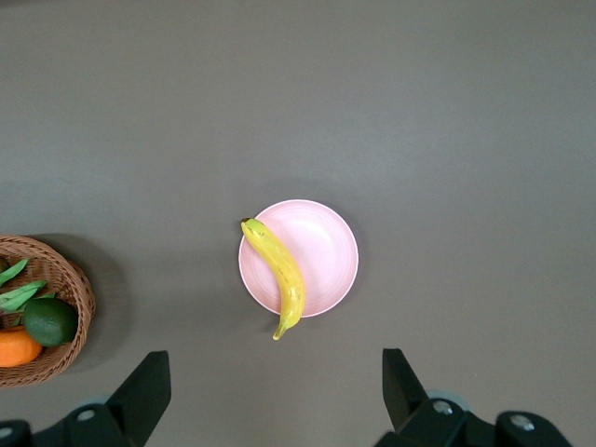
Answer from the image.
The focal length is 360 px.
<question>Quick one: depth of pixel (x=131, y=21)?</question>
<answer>23.3 in</answer>
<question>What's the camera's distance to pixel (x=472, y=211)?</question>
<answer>23.9 in</answer>
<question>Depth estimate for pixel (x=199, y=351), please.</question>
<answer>24.9 in</answer>
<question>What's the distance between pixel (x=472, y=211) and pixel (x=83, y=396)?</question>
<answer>29.9 in</answer>
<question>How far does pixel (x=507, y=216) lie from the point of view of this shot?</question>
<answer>23.8 in</answer>
